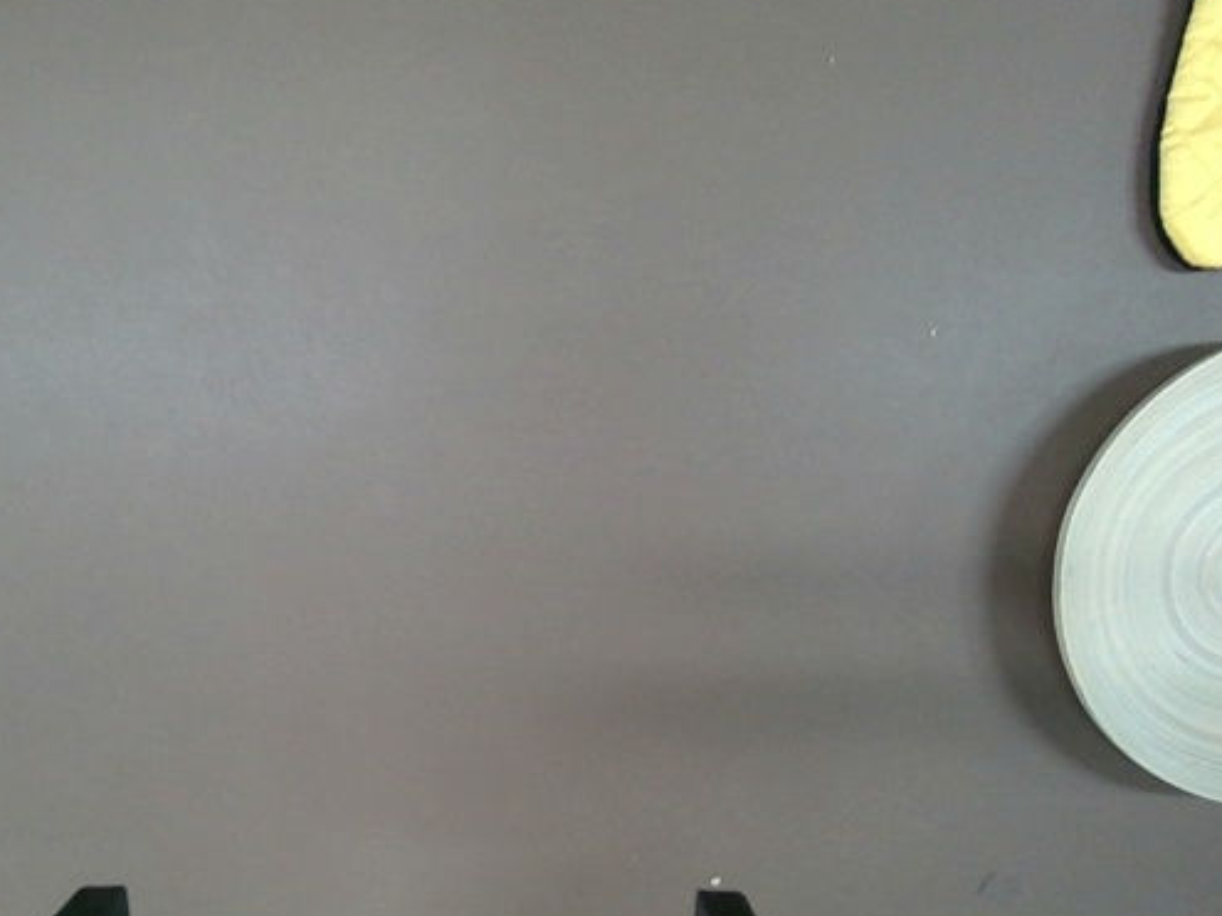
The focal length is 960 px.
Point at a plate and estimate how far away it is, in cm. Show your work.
Pixel: (1151, 593)
Edges: (1154, 393), (1154, 774)
Size in pixels = 774 - 393 = 381 px
True size ≈ 25.1 cm
Distance = focal length × true size / size in pixels = 960 × 25.1 / 381 = 63.2 cm
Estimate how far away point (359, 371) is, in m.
0.62
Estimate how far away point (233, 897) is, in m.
0.68
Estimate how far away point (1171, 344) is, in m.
0.61
